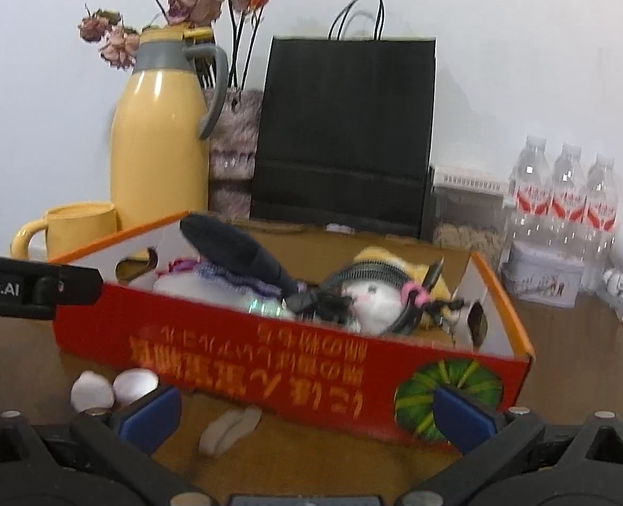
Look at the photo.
- Relative to the camera, is point column 299, row 365 nearer than point column 378, row 318? Format: JSON
- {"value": true}
- I want to know how far point column 150, row 42 is from the camera. Give it in cm. Format: JSON
- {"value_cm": 43.7}
- What's the camera depth reading for point column 346, row 295, in cm? Format: JSON
- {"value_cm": 27.1}
- Which is the far one, point column 341, row 394 or point column 407, row 334? Format: JSON
- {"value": "point column 407, row 334"}
- Quick one: depth of point column 451, row 350, in cm? Format: JSON
- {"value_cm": 18.1}
- What is the Euclidean distance between point column 407, row 334 and point column 150, row 42, in cm? Format: JSON
- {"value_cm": 47.0}
- From point column 451, row 350, how far is point column 299, row 365, in cm? Format: JSON
- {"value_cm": 8.0}
